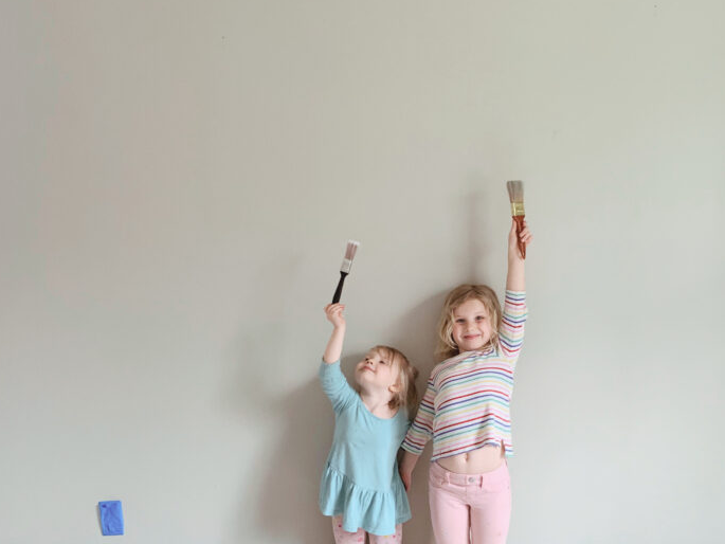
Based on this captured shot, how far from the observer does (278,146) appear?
6.46 ft

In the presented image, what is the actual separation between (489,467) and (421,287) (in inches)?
20.3

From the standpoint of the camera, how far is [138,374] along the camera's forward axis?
2.09 metres

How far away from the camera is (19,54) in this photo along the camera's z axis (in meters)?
2.07

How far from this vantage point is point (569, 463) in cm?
193

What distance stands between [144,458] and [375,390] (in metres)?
0.73

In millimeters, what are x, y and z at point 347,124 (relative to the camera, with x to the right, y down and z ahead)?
(-36, -397, 1938)

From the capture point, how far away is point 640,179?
184 centimetres

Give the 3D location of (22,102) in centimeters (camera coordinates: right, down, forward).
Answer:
(-93, -47, 207)

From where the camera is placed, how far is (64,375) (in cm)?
213

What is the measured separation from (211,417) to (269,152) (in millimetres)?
771

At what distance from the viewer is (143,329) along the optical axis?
207cm

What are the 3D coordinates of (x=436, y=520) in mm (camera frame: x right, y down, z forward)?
(200, 667, 1865)

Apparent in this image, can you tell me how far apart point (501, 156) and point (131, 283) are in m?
1.09

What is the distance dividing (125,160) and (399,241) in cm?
79

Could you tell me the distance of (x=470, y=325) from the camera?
1.83 m

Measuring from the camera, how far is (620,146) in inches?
72.4

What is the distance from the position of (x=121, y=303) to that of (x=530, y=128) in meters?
1.24
